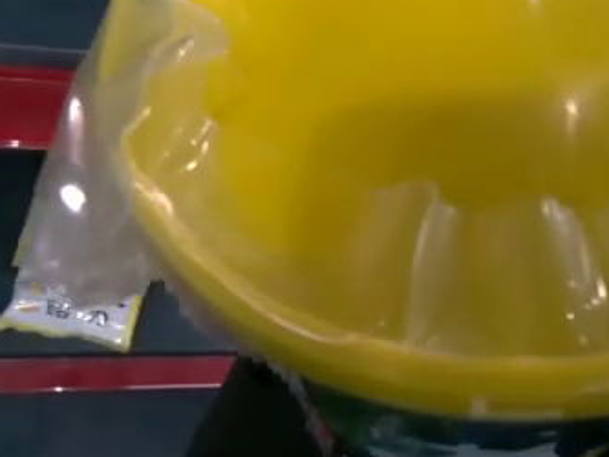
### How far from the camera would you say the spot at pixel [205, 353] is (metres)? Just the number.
0.654

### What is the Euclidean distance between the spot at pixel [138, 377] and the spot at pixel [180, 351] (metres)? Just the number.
0.057

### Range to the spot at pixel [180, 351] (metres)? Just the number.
0.652

